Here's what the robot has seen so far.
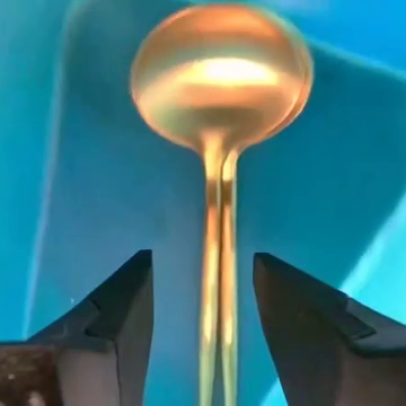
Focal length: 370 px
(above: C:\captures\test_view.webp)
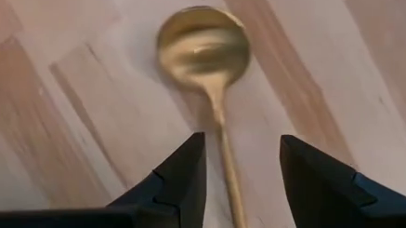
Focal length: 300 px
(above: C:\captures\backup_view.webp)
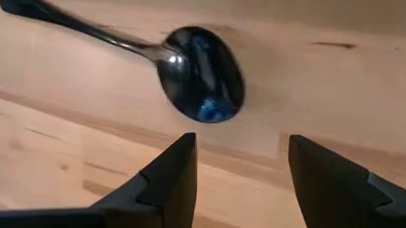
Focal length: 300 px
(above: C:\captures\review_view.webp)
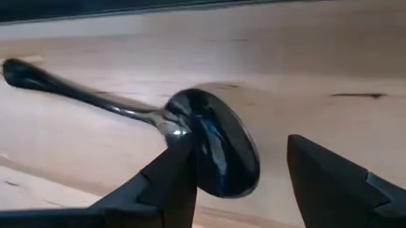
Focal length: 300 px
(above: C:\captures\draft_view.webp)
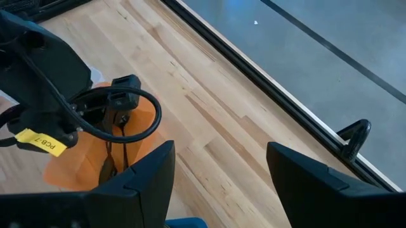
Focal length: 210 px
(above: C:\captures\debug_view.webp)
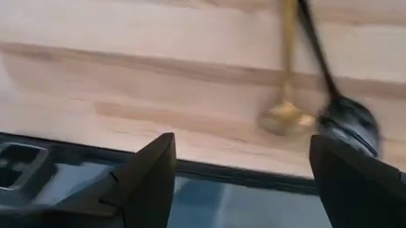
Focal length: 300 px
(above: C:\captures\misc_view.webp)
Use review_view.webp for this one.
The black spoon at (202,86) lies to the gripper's left.
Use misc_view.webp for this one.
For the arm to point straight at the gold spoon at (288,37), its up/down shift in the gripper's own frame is 2.4 centimetres up.
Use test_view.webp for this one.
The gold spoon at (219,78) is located 5.3 centimetres from the end effector's fingertips.
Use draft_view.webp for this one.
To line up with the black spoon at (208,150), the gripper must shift left.
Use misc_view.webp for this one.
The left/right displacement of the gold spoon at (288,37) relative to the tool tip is 2.9 centimetres right.
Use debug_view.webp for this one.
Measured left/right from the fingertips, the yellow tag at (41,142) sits 17.6 centimetres left.
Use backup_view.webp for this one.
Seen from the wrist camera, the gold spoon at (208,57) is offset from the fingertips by 1.7 centimetres left.
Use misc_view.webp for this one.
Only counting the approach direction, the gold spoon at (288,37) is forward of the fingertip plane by 8.5 centimetres.
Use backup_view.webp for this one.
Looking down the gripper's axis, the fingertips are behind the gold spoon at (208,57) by 3.5 centimetres.
